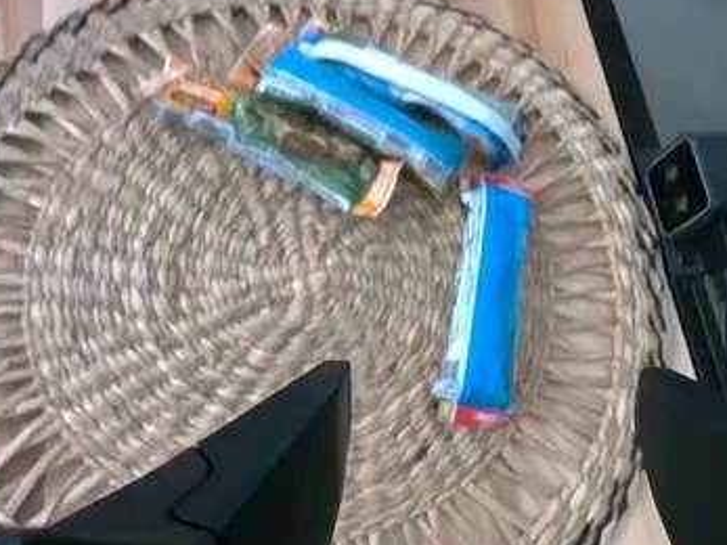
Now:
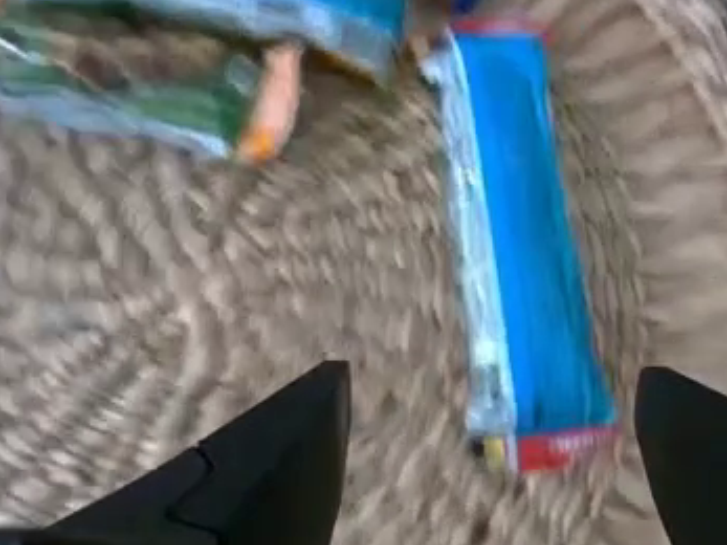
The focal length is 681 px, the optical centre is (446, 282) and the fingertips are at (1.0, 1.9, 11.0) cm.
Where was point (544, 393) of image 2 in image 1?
[478, 387]
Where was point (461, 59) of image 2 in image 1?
[485, 197]
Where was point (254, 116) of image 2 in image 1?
[367, 193]
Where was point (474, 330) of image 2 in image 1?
[450, 343]
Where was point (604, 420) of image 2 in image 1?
[506, 410]
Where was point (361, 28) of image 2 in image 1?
[436, 165]
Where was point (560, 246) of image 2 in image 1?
[509, 313]
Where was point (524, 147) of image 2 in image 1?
[505, 255]
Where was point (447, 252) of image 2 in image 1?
[446, 298]
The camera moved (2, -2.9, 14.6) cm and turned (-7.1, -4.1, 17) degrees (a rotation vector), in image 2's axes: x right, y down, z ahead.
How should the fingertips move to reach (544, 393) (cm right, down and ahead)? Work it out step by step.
Same point in image 1: (478, 387)
Lens distortion: small
With the camera's turn undone = (478, 387) rotated by (7.1, 4.1, -17) degrees = (543, 282)
Parallax in y = 282 - 393 = -111 px
Pixels from centre = 282 - 282 = 0 px
Depth = (focal length × move down - pixels from centre × move ahead) / parallax = (681 × (-2.9) - 0 × 14.6) / (-111) = (-1974.9 - 0) / (-111) = -1974.9 / (-111) = 17.8 cm
Right of the camera = (x - centre x) × depth / focal length = (544 - 446) × 17.8 / 681 = 2.6 cm
Down from the camera = (y - centre y) × depth / focal length = (393 - 282) × 17.8 / 681 = 2.9 cm
From the fingertips = (right, down, depth) - fingertips = (2.6, 2.9, 17.8) - (1.0, 1.9, 11.0) = (1.6, 1.0, 6.8) cm
Would the fingertips close on that exact spot? no
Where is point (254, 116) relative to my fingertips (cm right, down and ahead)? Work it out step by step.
Same point in image 1: (367, 193)
Lens distortion: small
With the camera's turn undone = (367, 193) rotated by (7.1, 4.1, -17) degrees = (379, 128)
Parallax in x = 379 - 254 = 125 px
Pixels from centre = 379 - 446 = -67 px
Depth = (focal length × move right - pixels from centre × move ahead) / parallax = (681 × 2 - (-67) × 14.6) / 125 = (1362 - (-978.2)) / 125 = 2340.2 / 125 = 18.7 cm
Right of the camera = (x - centre x) × depth / focal length = (254 - 446) × 18.7 / 681 = -5.3 cm
Down from the camera = (y - centre y) × depth / focal length = (116 - 282) × 18.7 / 681 = -4.6 cm
From the fingertips = (right, down, depth) - fingertips = (-5.3, -4.6, 18.7) - (1.0, 1.9, 11.0) = (-6.3, -6.5, 7.7) cm
Would the fingertips close on that exact spot? no
